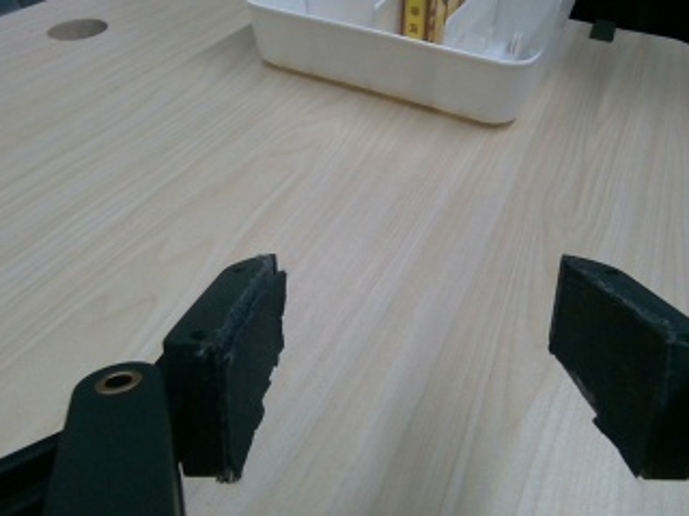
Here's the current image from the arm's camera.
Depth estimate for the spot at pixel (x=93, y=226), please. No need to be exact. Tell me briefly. Estimated at 26 cm.
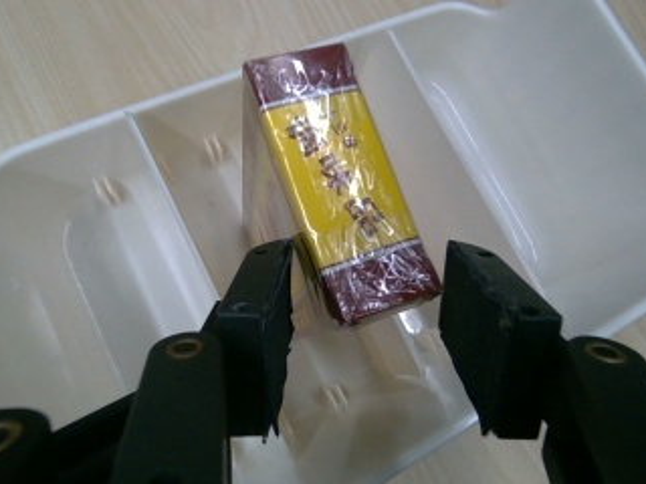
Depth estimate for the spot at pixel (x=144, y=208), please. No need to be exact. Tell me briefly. Estimated at 20 cm.
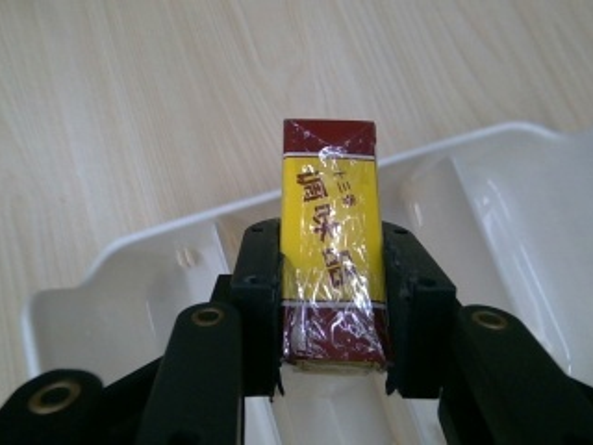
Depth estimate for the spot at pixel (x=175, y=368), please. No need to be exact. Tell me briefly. Estimated at 6 cm.
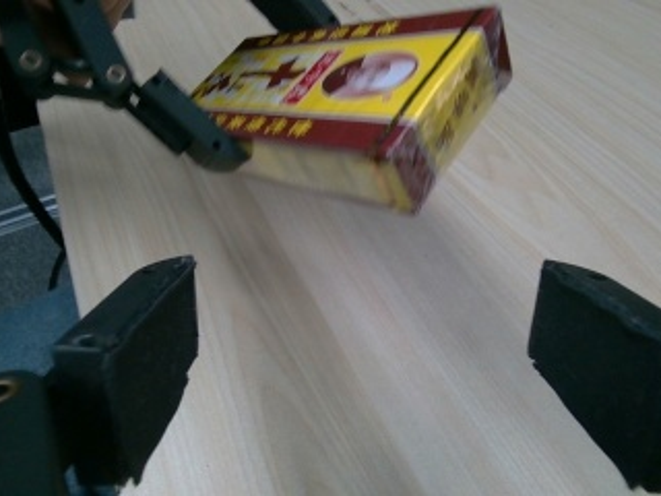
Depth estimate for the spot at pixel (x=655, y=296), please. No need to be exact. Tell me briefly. Estimated at 22 cm.
